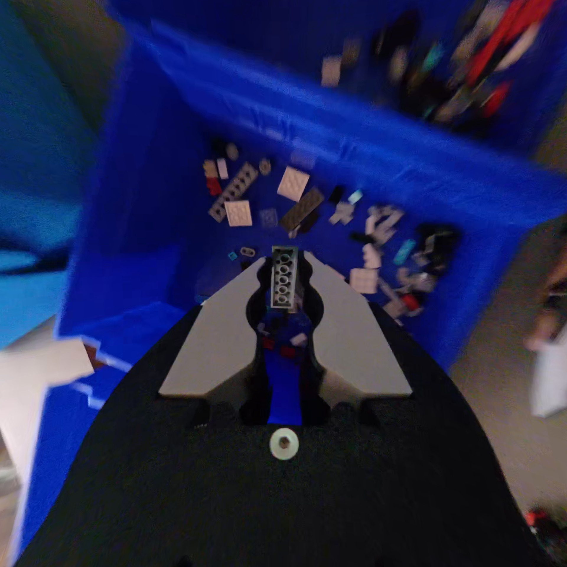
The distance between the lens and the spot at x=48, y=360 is 29.0 cm.
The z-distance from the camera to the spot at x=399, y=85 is 21.6 cm.
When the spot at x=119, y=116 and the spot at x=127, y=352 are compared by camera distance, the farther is the spot at x=127, y=352.
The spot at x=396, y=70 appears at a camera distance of 20.5 cm.
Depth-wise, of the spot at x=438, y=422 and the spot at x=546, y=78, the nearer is the spot at x=438, y=422.
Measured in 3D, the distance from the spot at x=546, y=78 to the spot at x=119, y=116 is 29.8 cm.
